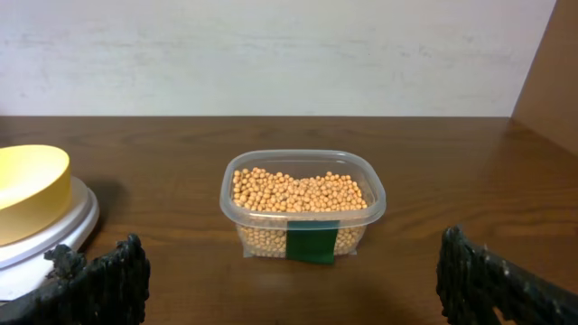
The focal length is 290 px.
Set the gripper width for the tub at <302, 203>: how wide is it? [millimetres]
Roughly 149 mm.
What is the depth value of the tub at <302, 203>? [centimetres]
Roughly 29.5 cm.
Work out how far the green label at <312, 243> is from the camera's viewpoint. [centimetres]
Roughly 27.2 cm.
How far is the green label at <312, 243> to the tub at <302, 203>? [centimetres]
Roughly 4.1 cm.
